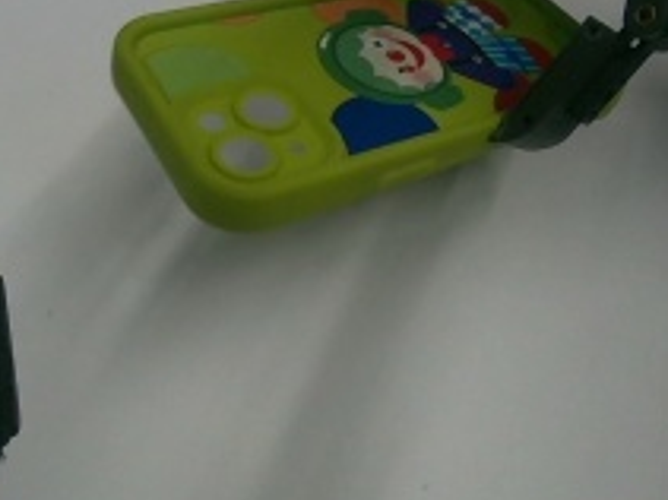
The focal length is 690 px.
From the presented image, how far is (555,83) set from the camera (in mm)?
184

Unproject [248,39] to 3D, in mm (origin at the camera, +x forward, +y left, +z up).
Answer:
(199, 25, 61)

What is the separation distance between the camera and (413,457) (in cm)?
20.4

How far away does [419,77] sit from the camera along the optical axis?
20.5 cm

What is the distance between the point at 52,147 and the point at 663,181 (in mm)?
240

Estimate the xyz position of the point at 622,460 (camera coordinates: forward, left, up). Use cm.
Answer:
(21.4, -8.7, -6.4)

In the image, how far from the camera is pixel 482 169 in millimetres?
275

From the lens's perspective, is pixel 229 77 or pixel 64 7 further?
pixel 64 7

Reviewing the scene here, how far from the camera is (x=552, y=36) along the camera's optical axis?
0.772ft

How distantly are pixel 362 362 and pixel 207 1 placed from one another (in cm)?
18.7

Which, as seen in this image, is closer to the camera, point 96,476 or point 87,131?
point 96,476

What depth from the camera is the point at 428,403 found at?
0.215 metres

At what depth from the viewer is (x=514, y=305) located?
0.240 m

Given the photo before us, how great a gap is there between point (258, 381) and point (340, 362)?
0.088 feet

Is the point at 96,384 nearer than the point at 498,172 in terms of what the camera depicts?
Yes

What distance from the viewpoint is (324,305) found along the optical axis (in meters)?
0.228

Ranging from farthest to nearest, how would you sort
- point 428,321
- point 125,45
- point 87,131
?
point 87,131 → point 428,321 → point 125,45

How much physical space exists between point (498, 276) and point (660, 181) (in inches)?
3.58

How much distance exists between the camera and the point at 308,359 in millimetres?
217

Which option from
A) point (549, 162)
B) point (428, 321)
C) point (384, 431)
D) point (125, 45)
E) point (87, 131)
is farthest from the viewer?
point (549, 162)

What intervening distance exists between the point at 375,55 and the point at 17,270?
0.439ft

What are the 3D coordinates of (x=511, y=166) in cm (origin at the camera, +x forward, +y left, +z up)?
(27.8, -7.0, 3.3)

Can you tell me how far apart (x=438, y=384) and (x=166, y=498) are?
0.293 feet
